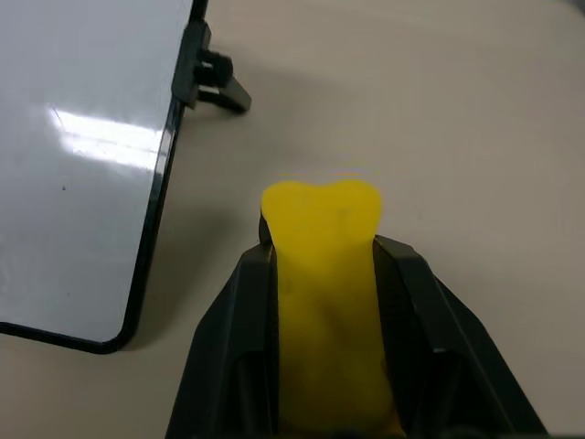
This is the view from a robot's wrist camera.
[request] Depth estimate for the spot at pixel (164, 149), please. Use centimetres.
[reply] 12 cm
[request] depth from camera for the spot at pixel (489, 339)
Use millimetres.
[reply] 64 mm
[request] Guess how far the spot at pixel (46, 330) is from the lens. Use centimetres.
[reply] 11 cm
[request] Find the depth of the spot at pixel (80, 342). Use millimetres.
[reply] 113 mm
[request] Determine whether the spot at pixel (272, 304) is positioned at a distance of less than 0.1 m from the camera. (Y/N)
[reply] Y
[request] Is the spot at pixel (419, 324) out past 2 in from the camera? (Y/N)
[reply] Y
